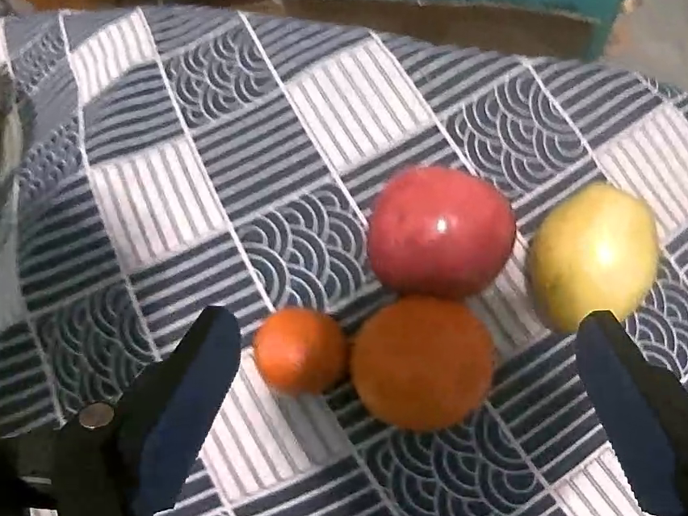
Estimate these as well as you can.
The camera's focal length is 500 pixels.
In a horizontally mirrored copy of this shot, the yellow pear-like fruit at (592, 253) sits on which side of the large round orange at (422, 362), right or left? Left
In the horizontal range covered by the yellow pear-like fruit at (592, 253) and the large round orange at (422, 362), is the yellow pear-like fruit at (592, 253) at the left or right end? Right
